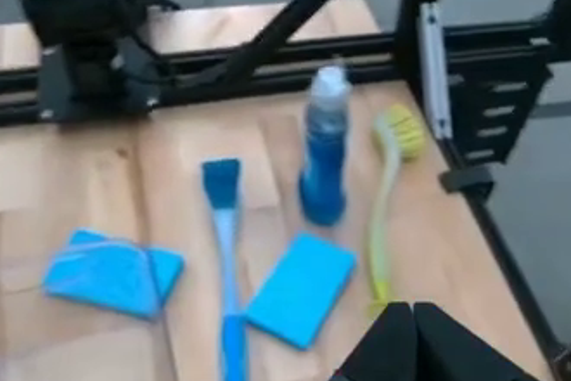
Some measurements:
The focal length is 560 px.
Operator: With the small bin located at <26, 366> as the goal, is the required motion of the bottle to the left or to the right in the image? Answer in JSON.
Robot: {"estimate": "left"}
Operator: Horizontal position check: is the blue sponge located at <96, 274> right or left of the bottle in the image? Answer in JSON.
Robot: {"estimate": "left"}
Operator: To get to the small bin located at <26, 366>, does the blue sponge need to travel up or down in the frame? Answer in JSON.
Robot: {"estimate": "down"}
